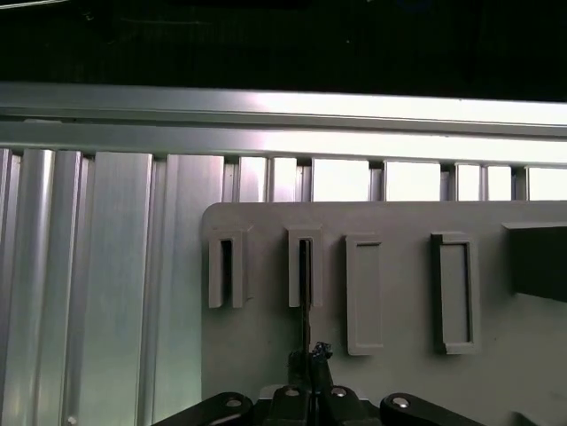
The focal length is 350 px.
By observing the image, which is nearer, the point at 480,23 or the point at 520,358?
the point at 520,358

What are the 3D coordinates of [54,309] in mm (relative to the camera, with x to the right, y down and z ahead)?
(-121, 49, 185)

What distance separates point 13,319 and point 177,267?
9.1 centimetres

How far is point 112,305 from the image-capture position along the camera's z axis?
0.185 metres

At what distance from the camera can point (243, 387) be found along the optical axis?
179 millimetres

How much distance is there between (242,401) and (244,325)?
75mm

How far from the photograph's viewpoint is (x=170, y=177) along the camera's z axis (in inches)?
7.43

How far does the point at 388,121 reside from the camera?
19.2cm

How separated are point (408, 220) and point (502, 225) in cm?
5.1

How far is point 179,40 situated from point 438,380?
1078 millimetres

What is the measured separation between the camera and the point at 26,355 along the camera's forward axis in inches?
7.21

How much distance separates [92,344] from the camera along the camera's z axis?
18.4cm

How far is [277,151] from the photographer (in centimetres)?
19.0

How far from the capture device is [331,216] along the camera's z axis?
182 millimetres

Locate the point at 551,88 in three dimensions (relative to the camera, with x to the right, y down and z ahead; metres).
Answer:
(0.783, -0.376, 1.010)

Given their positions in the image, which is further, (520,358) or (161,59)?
(161,59)

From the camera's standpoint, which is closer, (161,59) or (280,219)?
(280,219)

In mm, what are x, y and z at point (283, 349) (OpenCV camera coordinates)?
(1, 67, 179)

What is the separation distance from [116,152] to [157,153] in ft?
0.073

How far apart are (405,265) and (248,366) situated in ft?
0.314

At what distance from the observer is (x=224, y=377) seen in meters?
0.179
